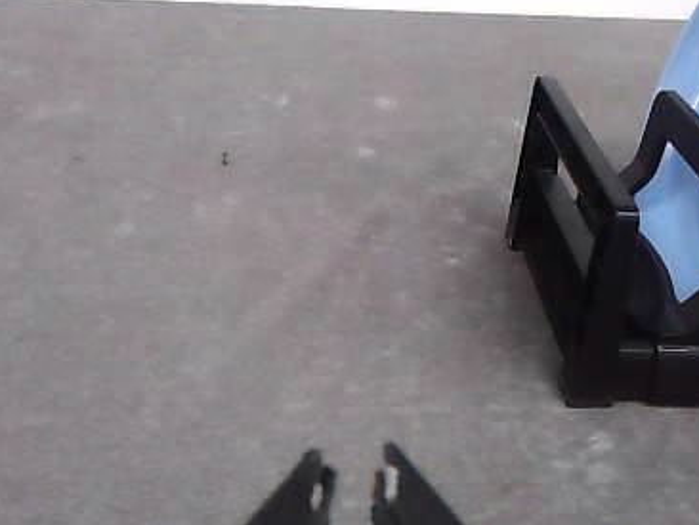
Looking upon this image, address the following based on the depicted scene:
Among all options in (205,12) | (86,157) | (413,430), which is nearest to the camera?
(413,430)

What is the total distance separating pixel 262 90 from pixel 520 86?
0.572 ft

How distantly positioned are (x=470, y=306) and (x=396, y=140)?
0.168m

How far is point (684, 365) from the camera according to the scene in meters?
0.307

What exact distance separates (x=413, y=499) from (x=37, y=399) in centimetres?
22.6

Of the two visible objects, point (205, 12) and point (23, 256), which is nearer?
point (23, 256)

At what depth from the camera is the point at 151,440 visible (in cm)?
28.6

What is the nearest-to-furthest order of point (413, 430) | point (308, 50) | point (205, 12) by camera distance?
point (413, 430)
point (308, 50)
point (205, 12)

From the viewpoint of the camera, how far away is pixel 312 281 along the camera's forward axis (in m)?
0.371

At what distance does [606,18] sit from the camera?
73.5 centimetres

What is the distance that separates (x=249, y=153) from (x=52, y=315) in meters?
0.169

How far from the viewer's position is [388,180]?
1.500 feet

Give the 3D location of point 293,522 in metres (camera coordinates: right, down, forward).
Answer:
(-0.007, 0.030, 0.101)

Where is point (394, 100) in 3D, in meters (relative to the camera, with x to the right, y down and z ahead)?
(0.029, -0.104, 0.556)

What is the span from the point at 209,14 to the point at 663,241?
449 millimetres

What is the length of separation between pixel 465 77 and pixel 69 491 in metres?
0.419

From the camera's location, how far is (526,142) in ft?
1.273

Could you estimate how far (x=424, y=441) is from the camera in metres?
0.292

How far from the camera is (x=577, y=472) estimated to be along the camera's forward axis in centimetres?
28.4

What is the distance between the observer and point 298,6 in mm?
720

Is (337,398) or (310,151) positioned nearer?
(337,398)

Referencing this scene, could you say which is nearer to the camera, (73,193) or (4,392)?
(4,392)

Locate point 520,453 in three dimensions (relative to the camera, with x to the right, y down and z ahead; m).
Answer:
(0.057, 0.064, 0.290)
